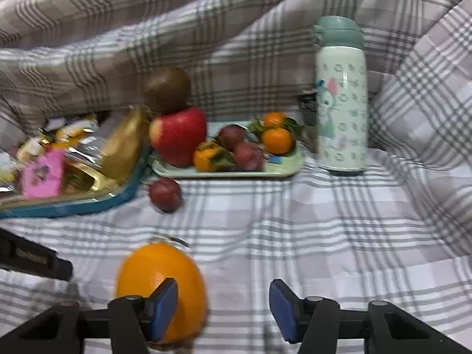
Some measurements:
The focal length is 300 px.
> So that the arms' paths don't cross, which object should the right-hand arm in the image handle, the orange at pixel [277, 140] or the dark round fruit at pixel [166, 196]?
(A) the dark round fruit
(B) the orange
(B) the orange
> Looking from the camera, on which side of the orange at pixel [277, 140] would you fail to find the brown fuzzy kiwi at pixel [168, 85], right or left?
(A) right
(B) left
(A) right
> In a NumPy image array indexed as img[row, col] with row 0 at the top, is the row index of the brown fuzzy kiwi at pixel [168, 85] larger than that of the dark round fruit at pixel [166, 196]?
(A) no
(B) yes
(A) no
